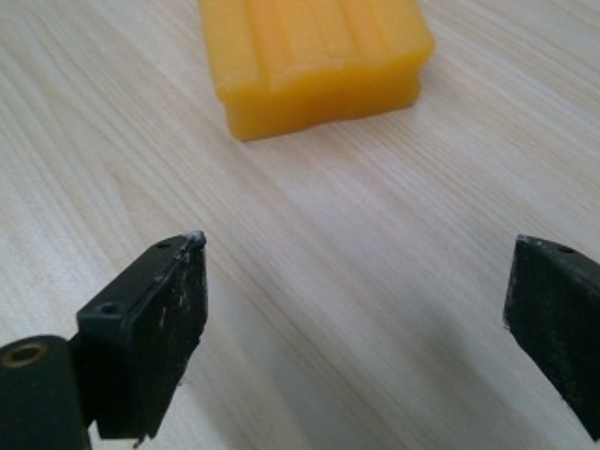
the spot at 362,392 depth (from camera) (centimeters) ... 11.8
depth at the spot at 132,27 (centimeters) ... 17.8
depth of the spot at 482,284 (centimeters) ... 12.8
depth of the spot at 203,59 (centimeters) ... 16.9
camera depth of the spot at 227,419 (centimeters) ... 11.8
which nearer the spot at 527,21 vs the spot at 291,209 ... spot at 291,209
